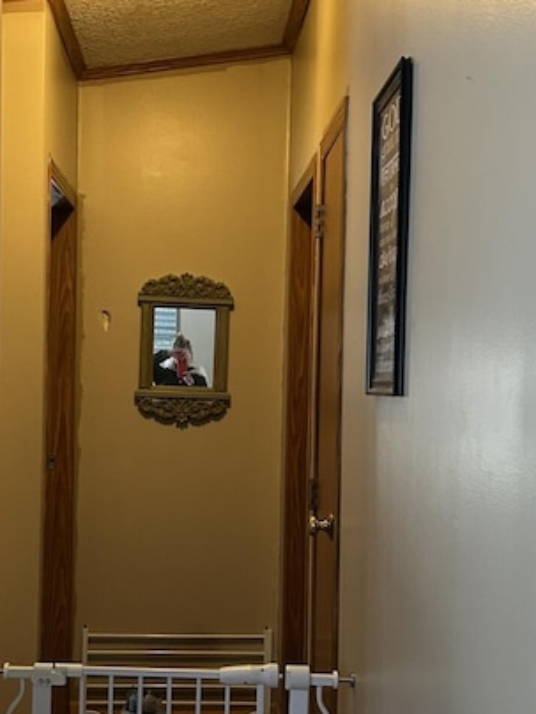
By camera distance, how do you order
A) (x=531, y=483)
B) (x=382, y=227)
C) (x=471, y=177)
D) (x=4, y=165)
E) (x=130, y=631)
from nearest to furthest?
(x=531, y=483), (x=471, y=177), (x=382, y=227), (x=4, y=165), (x=130, y=631)

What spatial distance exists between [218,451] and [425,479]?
99.5 inches

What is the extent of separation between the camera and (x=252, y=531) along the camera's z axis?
13.0 ft

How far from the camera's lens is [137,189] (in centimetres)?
395

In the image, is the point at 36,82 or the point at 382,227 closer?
the point at 382,227

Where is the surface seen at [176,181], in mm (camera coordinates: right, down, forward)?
(-388, -731, 3961)

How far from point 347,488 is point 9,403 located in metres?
1.35

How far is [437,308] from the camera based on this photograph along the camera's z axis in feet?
4.69

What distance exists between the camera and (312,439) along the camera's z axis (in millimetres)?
3135

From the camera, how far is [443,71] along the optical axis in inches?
56.1

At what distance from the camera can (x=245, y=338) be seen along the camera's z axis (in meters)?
3.98

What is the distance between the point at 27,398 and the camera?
3.09 m

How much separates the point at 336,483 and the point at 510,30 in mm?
1495

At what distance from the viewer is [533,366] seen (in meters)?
1.00

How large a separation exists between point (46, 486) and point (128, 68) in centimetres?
176

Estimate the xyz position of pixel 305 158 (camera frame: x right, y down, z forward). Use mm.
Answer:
(128, -706, 3419)

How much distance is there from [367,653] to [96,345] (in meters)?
2.27

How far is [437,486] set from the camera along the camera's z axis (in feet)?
4.59

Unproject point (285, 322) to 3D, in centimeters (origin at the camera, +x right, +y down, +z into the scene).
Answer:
(7, -14, 393)

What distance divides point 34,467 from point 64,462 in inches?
27.0

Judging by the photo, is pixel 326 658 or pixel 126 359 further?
pixel 126 359

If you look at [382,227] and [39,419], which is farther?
[39,419]

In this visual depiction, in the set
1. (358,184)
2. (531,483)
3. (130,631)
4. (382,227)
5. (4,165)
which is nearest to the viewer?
(531,483)
